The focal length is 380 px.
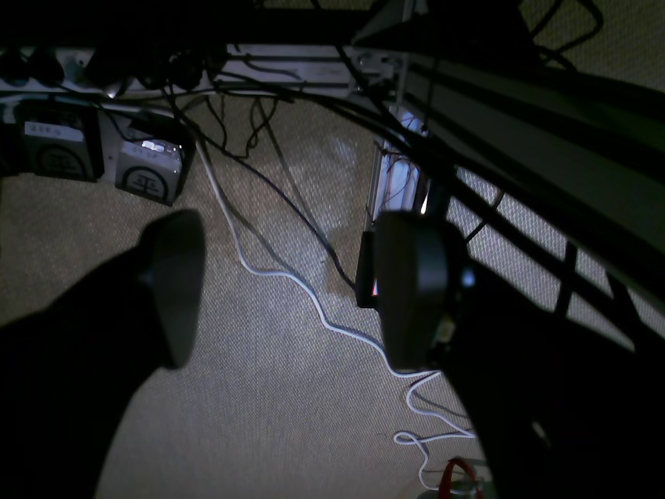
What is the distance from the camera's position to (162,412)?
699 mm

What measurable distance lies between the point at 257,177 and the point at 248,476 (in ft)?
2.195

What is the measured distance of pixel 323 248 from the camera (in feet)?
1.837

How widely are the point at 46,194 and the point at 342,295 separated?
1.502 feet

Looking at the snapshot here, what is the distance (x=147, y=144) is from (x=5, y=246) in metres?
0.313

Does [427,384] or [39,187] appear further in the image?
[427,384]

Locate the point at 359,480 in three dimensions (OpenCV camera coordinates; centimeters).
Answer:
(5.7, 50.3, 82.1)

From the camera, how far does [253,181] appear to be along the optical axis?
510 millimetres

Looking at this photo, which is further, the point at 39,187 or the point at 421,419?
the point at 421,419

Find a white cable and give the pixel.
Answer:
[291,277]

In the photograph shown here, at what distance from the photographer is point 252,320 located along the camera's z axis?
604 mm

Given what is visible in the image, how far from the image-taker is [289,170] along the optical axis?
1.662 feet

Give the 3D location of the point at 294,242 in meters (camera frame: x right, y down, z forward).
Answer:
(-0.056, -0.010, 0.554)

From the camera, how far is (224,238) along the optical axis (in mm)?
538

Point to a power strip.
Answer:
(27, 70)

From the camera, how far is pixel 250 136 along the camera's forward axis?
1.580 ft

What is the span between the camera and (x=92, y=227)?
0.525 m

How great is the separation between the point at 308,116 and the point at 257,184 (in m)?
0.112
